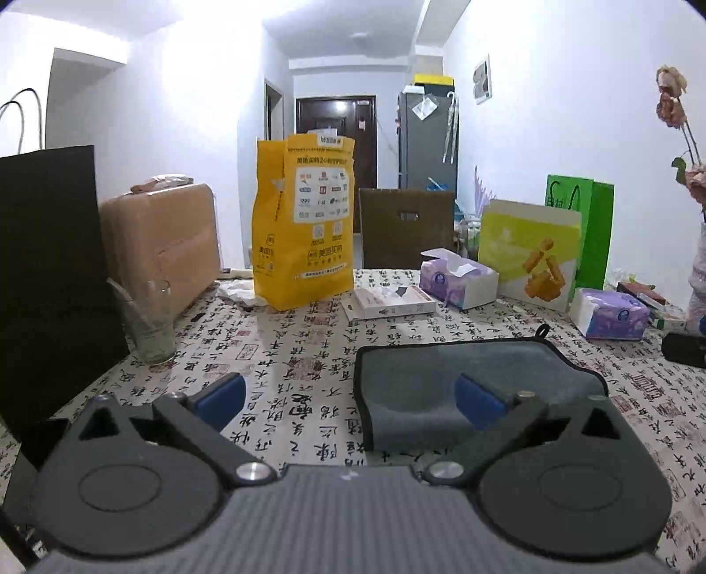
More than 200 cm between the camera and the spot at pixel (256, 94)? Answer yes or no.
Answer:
yes
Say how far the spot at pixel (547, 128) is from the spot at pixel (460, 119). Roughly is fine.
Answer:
approx 174 cm
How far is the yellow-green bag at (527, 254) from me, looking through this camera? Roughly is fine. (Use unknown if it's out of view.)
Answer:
The depth is 59 cm.
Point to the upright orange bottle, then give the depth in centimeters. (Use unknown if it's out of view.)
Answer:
unknown
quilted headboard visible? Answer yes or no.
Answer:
no
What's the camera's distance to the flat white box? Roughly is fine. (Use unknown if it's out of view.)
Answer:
Looks like 57 cm.
